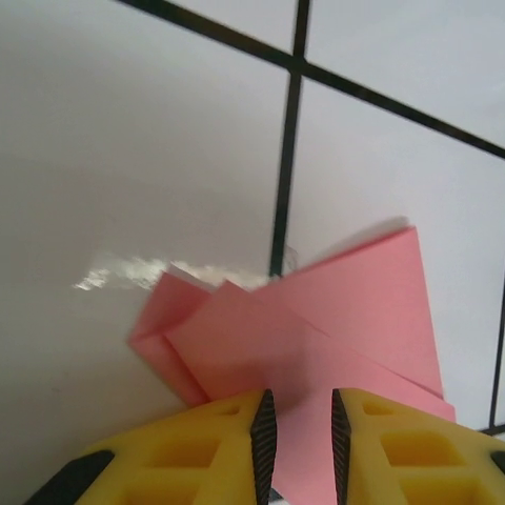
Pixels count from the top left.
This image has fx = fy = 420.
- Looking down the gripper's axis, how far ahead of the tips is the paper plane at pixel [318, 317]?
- About 1.6 cm.
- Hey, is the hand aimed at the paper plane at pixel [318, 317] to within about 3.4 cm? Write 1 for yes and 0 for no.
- 1
